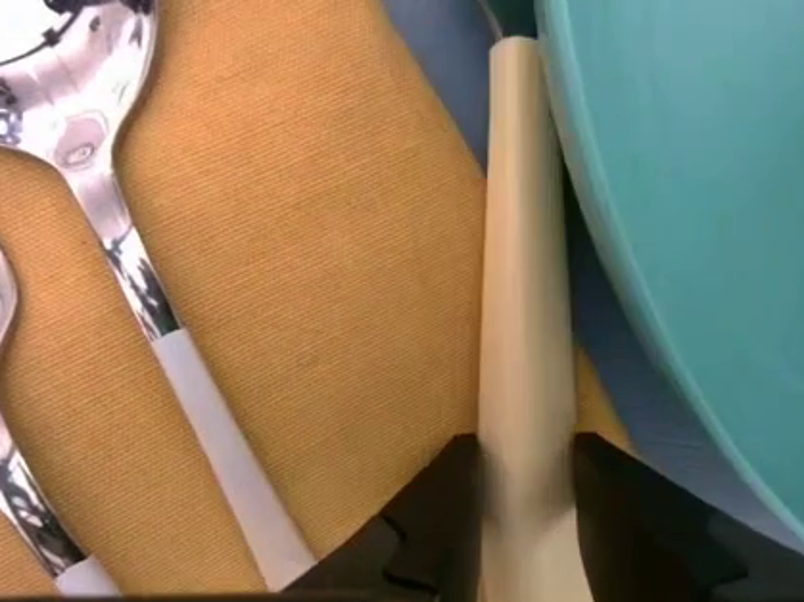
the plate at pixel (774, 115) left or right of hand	right
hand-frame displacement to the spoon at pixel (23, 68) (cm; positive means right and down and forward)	[-7.1, -6.2, -0.3]
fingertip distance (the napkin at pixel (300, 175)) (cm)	5.9
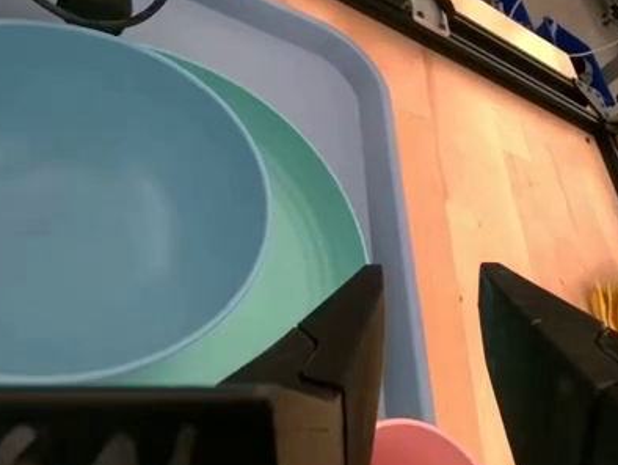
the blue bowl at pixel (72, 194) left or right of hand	left
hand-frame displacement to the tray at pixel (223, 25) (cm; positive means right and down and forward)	[-13.3, -4.1, +31.9]
